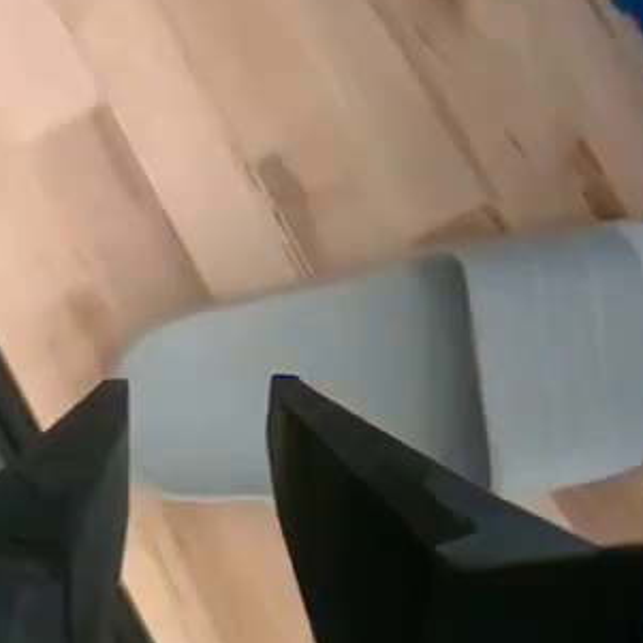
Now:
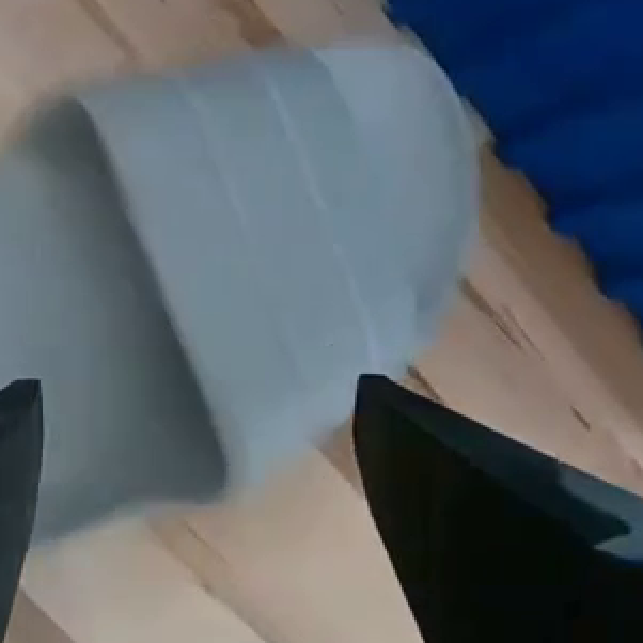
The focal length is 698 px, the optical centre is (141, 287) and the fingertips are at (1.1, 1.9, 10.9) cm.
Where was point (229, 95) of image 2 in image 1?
[555, 256]
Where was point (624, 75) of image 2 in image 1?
out of view
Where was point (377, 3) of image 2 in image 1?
out of view
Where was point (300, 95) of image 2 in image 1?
[604, 261]
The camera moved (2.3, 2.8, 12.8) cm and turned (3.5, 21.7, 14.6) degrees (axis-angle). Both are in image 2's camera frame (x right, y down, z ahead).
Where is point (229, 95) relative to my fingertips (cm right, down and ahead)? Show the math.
In image 1: (555, 256)
Lens distortion: small
With the camera's turn undone = (555, 256) rotated by (-3.5, -21.7, -14.6) degrees = (240, 241)
Parallax in y = 241 − 95 = 146 px
Pixels from centre = 241 − 287 = -46 px
Depth = (focal length × move down − pixels from centre × move ahead) / parallax = (698 × 2.8 − (-46) × 12.8) / 146 = (1954.4 − (-588.8)) / 146 = 2543.2 / 146 = 17.4 cm
Right of the camera = (x − centre x) × depth / focal length = (229 − 141) × 17.4 / 698 = 2.2 cm
Down from the camera = (y − centre y) × depth / focal length = (95 − 287) × 17.4 / 698 = -4.8 cm
Offset = (right, down, depth) − fingertips = (2.2, -4.8, 17.4) − (1.1, 1.9, 10.9) = (1.1, -6.7, 6.5) cm
Would closing now pinch that exact spot? no
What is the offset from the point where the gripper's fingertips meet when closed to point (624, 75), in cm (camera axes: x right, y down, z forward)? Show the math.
In image 1: out of view, so can't triangulate
Depth ≈ 19.5 cm
Right of the camera ≈ 13.7 cm
Down from the camera ≈ -6.0 cm
Offset = (right, down, depth) − fingertips = (13.7, -6.0, 19.5) − (1.1, 1.9, 10.9) = (12.6, -7.9, 8.6) cm
Would closing now pinch that exact spot? no
